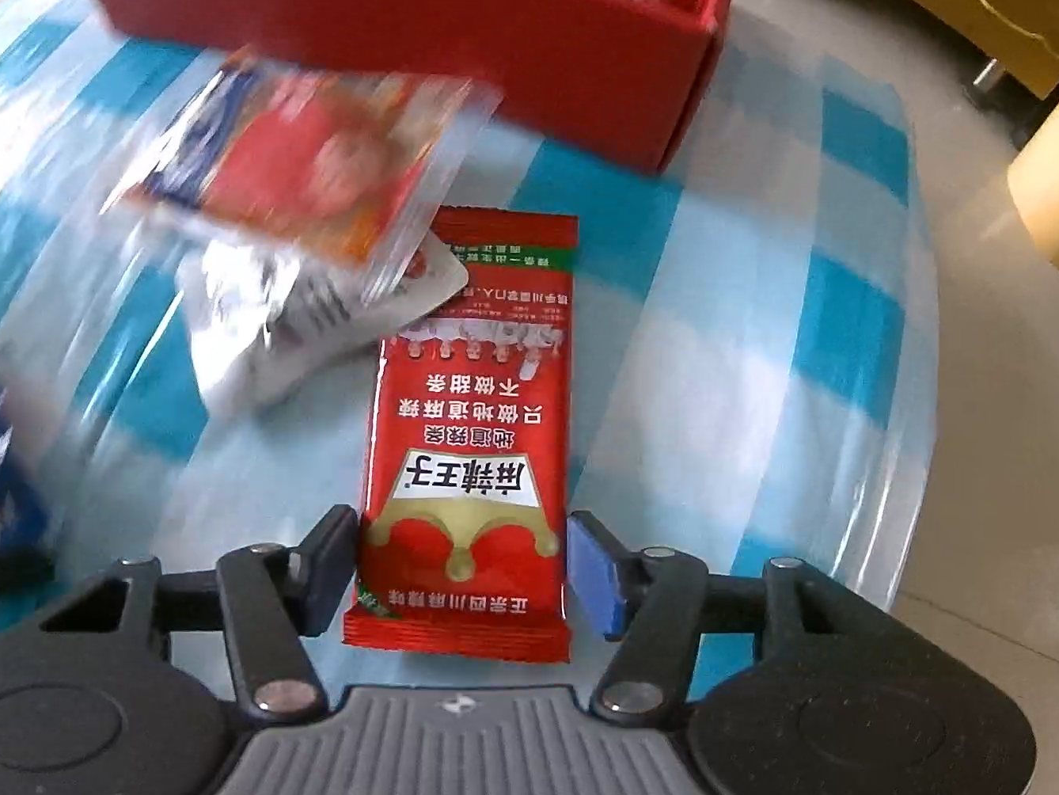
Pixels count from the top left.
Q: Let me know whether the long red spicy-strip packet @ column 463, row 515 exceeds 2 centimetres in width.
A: yes
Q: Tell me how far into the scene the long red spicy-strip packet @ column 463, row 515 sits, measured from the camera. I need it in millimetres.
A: 140 millimetres
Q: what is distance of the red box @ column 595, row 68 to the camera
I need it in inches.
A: 6.6 inches
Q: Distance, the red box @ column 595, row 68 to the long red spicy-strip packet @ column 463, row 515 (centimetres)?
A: 14.3 centimetres
